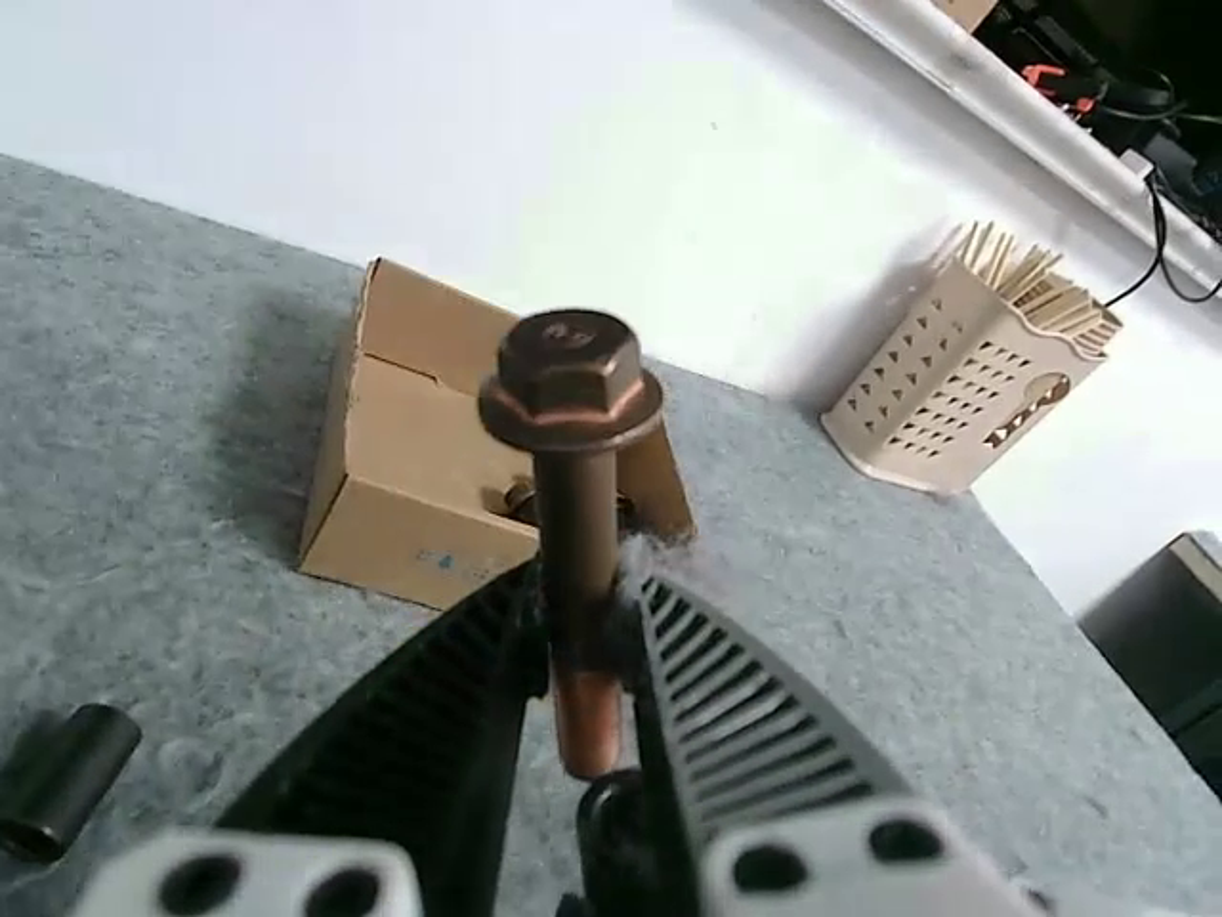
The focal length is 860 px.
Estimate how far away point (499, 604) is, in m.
0.122
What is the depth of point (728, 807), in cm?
8.4
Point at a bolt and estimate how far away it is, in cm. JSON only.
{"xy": [575, 518], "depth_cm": 10.3}
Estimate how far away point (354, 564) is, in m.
0.302
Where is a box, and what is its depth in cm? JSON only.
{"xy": [384, 545], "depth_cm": 29.9}
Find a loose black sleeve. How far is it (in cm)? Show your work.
Position in the image: (58, 784)
Endpoints: (30, 757), (98, 803)
Span in the image = sqrt((98 - 30)^2 + (803 - 757)^2) = 82 px
True span: about 1.9 cm
Depth = focal length * true span / span in the image = 860 * 1.9 / 82 = 19.9 cm
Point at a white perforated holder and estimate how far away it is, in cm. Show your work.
Position in the image: (965, 373)
Endpoints: (890, 480), (1021, 316)
Span in the image = sqrt((1021 - 890)^2 + (480 - 316)^2) = 210 px
True span: about 14.9 cm
Depth = focal length * true span / span in the image = 860 * 14.9 / 210 = 61.0 cm
